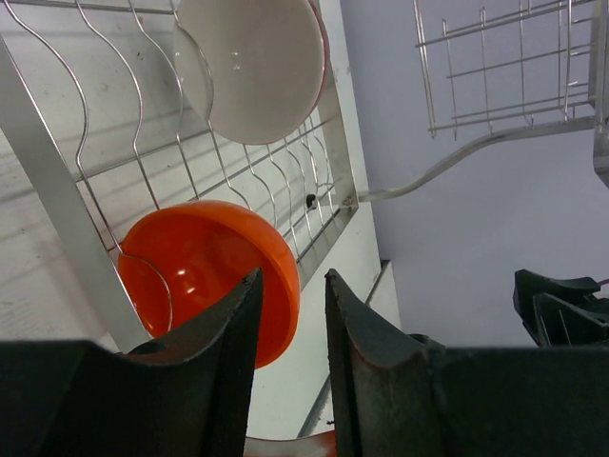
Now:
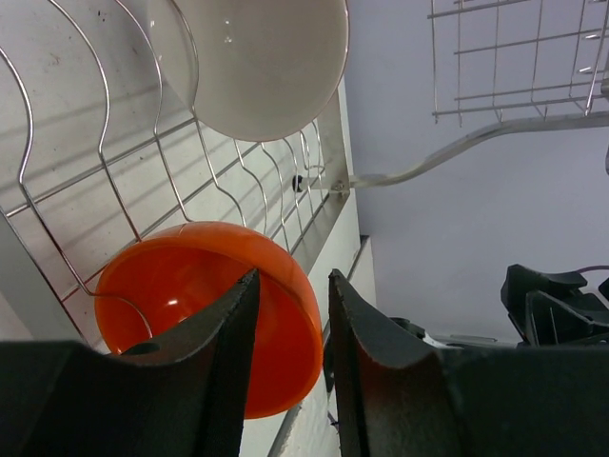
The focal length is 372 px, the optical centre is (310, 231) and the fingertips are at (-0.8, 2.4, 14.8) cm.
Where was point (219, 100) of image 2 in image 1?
[229, 114]
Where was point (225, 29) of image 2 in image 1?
[234, 58]
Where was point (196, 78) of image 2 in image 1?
[211, 97]
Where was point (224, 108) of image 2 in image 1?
[232, 120]
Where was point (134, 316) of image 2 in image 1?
[156, 279]
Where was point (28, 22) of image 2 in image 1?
[87, 61]
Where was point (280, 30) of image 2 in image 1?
[275, 57]
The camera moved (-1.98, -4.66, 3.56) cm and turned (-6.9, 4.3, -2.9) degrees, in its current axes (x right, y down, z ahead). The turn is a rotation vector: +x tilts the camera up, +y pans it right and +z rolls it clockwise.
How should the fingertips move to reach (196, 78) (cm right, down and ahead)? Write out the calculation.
Match in image 1: (211, 97)
Lens distortion: small
Without the rotation = (211, 97) rotated by (6.9, -4.3, 2.9) degrees = (183, 34)
Disparity in y = 34 - 78 = -44 px
Pixels from centre = 34 - 231 = -197 px
Depth = (focal length * move down - pixels from centre * move ahead) / disparity = (372 * (-4.66) - (-197) * 3.56) / (-44) = (-1733.52 - (-701.32)) / (-44) = -1032.2 / (-44) = 23.5 cm
Right of the camera = (x - centre x) * depth / focal length = (196 - 310) * 23.5 / 372 = -7.2 cm
Down from the camera = (y - centre y) * depth / focal length = (78 - 231) * 23.5 / 372 = -9.7 cm
Offset = (right, down, depth) - fingertips = (-7.2, -9.7, 23.5) - (-0.8, 2.4, 14.8) = (-6.4, -12.1, 8.7) cm
Would closing now pinch that exact spot? no
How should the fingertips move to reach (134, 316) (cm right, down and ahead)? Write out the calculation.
Match in image 1: (156, 279)
Lens distortion: small
Without the rotation = (156, 279) rotated by (6.9, -4.3, 2.9) degrees = (122, 226)
Disparity in y = 226 - 316 = -90 px
Pixels from centre = 226 - 231 = -5 px
Depth = (focal length * move down - pixels from centre * move ahead) / disparity = (372 * (-4.66) - (-5) * 3.56) / (-90) = (-1733.52 - (-17.8)) / (-90) = -1715.72 / (-90) = 19.1 cm
Right of the camera = (x - centre x) * depth / focal length = (134 - 310) * 19.1 / 372 = -9.0 cm
Down from the camera = (y - centre y) * depth / focal length = (316 - 231) * 19.1 / 372 = 4.4 cm
Offset = (right, down, depth) - fingertips = (-9.0, 4.4, 19.1) - (-0.8, 2.4, 14.8) = (-8.2, 2.0, 4.3) cm
Would closing now pinch that exact spot? no
